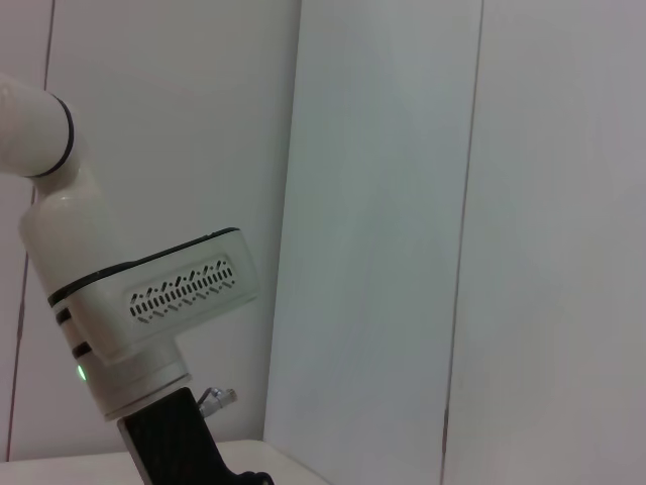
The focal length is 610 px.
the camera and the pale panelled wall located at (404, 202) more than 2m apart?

No

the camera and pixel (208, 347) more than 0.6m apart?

Yes

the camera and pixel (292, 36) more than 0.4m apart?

Yes

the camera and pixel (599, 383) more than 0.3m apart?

Yes

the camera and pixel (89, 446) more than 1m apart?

No

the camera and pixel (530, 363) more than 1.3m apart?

No

